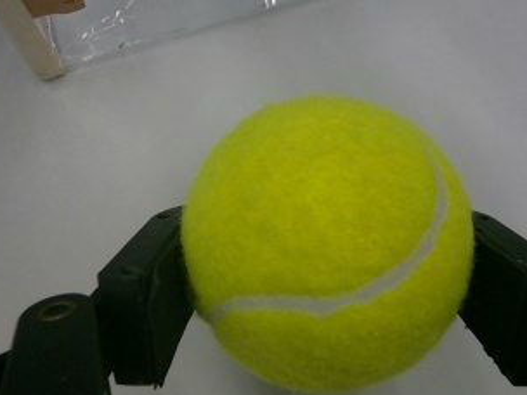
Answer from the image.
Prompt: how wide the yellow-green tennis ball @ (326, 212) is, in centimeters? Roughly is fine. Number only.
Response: 6

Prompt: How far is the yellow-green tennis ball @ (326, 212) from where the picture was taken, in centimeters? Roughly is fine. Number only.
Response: 7

